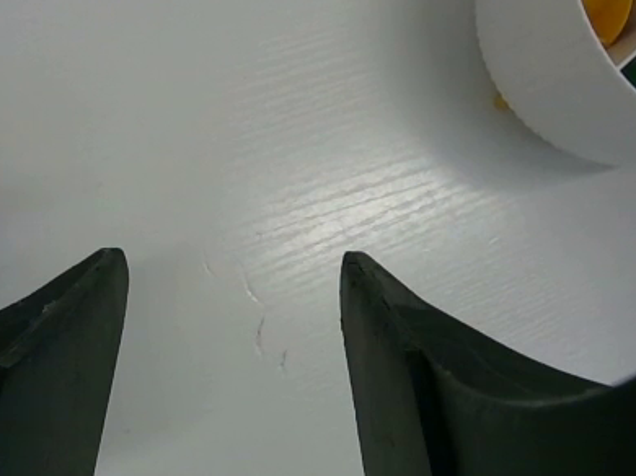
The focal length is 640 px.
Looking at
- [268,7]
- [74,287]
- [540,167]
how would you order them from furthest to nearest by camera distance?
[540,167], [268,7], [74,287]

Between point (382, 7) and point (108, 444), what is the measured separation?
0.798 feet

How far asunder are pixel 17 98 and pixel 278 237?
5.33 inches

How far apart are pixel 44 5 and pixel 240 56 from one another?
93mm

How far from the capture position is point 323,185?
0.305 m

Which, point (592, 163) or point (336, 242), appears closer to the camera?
point (336, 242)

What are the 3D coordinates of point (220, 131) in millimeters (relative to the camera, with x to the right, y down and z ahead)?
(-46, -50, 294)

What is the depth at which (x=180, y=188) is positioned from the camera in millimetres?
290

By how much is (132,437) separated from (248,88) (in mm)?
168

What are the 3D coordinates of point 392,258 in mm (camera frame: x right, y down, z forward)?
(35, 9, 313)

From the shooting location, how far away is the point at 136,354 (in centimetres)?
28.5

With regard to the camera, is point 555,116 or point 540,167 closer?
point 555,116

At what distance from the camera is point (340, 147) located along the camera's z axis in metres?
0.307

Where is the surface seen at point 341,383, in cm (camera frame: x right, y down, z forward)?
(1.0, 6.8, 30.7)

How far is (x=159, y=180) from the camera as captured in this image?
288 mm

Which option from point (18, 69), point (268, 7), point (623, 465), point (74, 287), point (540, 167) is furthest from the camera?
point (540, 167)

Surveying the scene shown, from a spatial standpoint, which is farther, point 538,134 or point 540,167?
point 540,167

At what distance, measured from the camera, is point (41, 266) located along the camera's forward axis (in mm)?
276

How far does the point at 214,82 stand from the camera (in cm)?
29.4

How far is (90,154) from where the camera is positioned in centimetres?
28.1

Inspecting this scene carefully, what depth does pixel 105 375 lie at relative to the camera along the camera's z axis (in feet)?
0.432

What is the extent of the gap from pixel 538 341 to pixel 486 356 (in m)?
0.258

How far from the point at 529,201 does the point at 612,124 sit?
7.9cm
